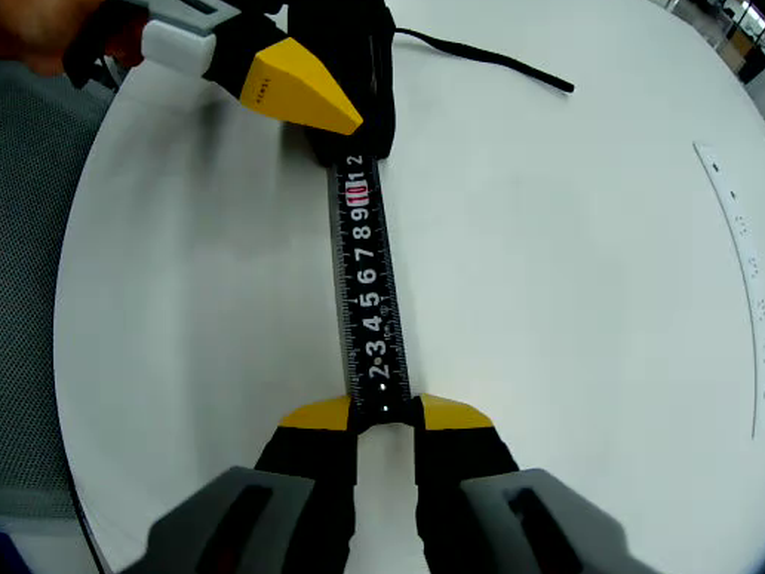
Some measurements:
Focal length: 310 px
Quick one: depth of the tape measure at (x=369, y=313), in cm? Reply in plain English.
The tape measure at (x=369, y=313) sits 12.2 centimetres from the camera.
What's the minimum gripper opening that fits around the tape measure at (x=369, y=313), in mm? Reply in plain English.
The tape measure at (x=369, y=313) is roughly 23 millimetres across.
